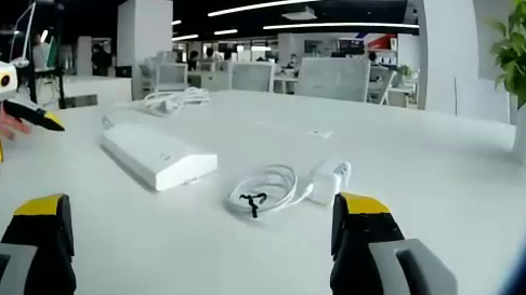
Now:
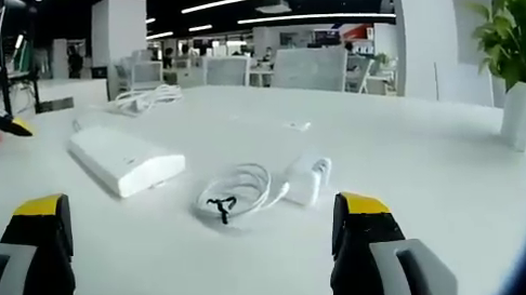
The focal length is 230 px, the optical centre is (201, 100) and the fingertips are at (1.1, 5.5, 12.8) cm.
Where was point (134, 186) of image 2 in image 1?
[170, 181]
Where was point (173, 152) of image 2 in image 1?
[206, 152]
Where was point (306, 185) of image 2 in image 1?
[328, 186]
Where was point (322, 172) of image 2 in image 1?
[343, 175]
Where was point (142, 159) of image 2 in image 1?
[177, 156]
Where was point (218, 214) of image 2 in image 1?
[248, 209]
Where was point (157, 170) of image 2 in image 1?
[191, 167]
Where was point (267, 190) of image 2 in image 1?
[294, 189]
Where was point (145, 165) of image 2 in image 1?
[180, 162]
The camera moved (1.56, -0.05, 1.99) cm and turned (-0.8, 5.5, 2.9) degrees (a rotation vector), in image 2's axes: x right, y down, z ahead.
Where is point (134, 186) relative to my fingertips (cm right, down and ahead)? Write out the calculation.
In image 1: (170, 181)
Lens distortion: too large to triangulate
Depth ≈ 22.4 cm
Right of the camera ≈ -7.1 cm
Down from the camera ≈ 9.1 cm
From the fingertips = (right, down, depth) − fingertips = (-7.1, 9.1, 22.4) − (1.1, 5.5, 12.8) = (-8.2, 3.6, 9.6) cm
Between the fingers? no
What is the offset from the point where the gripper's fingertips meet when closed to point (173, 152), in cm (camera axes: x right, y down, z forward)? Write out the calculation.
In image 1: (206, 152)
Lens distortion: too large to triangulate
Depth ≈ 26.9 cm
Right of the camera ≈ -3.4 cm
Down from the camera ≈ 6.3 cm
From the fingertips = (right, down, depth) − fingertips = (-3.4, 6.3, 26.9) − (1.1, 5.5, 12.8) = (-4.5, 0.8, 14.1) cm
Between the fingers? no
